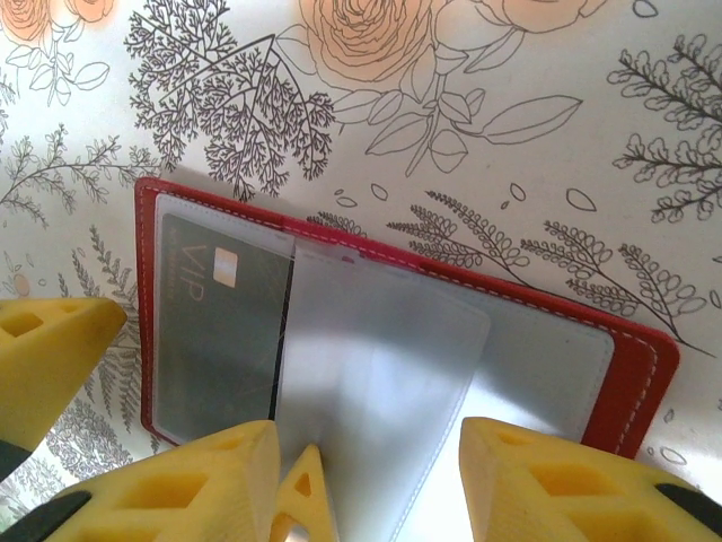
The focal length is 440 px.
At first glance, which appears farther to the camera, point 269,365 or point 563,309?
point 269,365

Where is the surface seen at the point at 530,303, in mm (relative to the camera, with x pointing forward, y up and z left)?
(103, -8, -39)

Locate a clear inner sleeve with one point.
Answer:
(372, 361)

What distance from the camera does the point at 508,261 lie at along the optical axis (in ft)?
0.342

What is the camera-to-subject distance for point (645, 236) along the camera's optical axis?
0.090m

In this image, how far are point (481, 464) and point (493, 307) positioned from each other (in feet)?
0.125

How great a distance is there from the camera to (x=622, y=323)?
95 millimetres

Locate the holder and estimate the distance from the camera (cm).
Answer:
[643,374], 9.5 cm

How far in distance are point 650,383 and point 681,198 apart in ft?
0.130

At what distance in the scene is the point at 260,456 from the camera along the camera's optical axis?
0.260 ft

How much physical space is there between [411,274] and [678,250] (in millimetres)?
57

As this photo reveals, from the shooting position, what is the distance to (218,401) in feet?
0.514

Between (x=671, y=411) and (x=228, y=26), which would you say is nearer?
(x=671, y=411)

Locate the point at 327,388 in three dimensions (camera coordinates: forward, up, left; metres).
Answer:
(0.131, -0.035, 0.011)

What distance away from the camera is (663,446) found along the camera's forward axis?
97 millimetres

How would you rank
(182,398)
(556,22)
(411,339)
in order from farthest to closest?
1. (182,398)
2. (411,339)
3. (556,22)

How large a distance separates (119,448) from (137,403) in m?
0.034

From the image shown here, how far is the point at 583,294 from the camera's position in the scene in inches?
3.86

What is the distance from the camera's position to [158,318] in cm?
16.5
